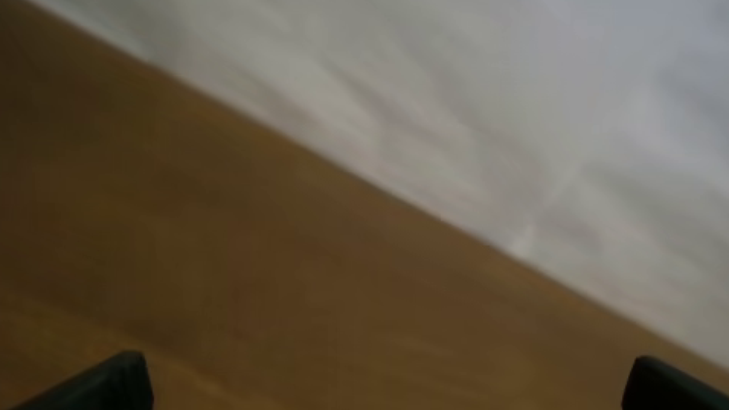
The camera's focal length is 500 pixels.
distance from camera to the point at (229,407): 31.6 centimeters
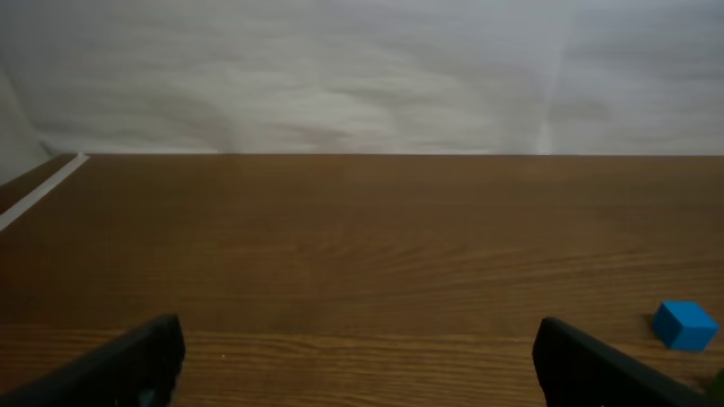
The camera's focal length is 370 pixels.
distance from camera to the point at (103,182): 53.9 centimeters
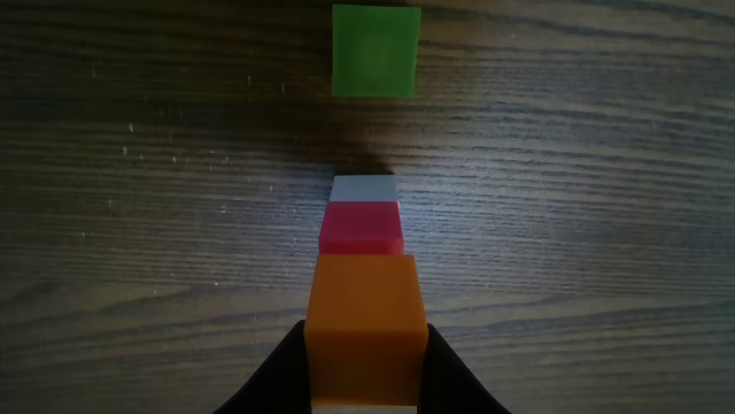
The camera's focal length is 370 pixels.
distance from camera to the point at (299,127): 14.8 centimeters
